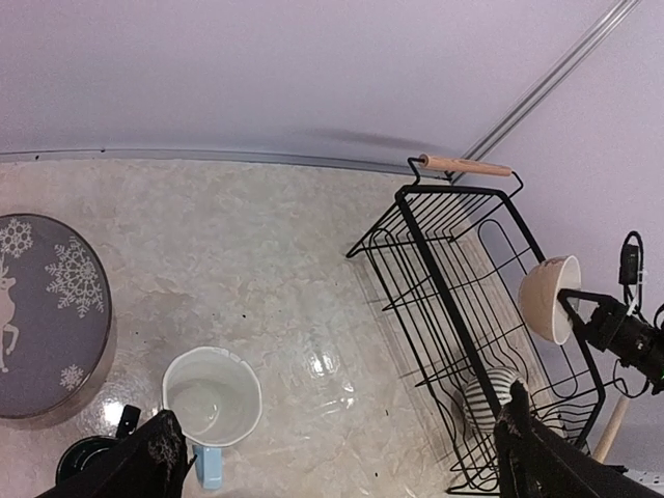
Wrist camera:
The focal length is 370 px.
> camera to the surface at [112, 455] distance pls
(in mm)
65 millimeters
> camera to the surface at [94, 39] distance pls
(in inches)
12.4 inches
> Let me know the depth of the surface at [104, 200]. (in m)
0.408 meters
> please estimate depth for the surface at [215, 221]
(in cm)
47.8 centimeters
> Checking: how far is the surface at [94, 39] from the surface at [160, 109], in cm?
14.8 centimeters
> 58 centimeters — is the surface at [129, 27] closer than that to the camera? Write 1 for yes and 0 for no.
1
